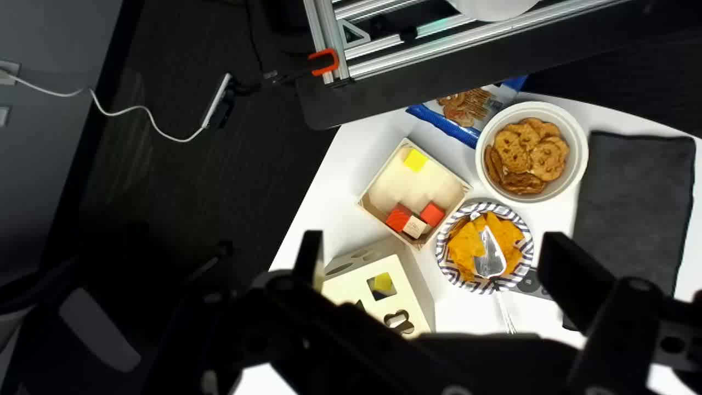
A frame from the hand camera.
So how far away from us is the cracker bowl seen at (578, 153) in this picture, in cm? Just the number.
58.9
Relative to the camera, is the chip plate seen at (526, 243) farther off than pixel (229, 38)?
no
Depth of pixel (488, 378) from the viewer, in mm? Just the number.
83
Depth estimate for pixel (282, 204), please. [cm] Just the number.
151.8
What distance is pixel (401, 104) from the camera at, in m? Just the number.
0.607
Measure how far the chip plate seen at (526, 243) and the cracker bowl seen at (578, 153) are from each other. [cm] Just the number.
15.6
